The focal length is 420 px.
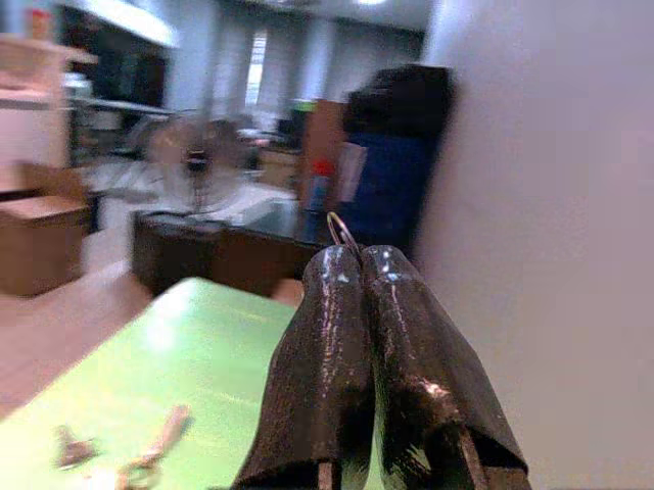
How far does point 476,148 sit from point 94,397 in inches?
28.35

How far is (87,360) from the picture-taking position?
0.48m

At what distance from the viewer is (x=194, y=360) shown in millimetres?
518

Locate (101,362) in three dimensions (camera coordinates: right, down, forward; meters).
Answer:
(-0.266, 0.138, 0.478)

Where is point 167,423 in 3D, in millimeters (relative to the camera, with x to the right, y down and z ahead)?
(-164, 180, 415)

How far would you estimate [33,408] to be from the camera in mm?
399

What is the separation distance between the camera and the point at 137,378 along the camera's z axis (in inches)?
18.43

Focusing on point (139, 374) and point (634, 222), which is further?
point (139, 374)

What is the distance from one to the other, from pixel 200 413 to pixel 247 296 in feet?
0.97

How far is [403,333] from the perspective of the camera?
6.5 centimetres

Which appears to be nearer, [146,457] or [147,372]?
[146,457]

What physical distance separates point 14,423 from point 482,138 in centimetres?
78.3

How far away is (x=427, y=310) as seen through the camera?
0.07m

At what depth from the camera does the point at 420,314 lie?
0.07 metres

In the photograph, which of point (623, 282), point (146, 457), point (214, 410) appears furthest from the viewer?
point (214, 410)

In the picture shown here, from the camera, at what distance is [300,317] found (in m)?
0.07

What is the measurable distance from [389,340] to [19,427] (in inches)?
17.97
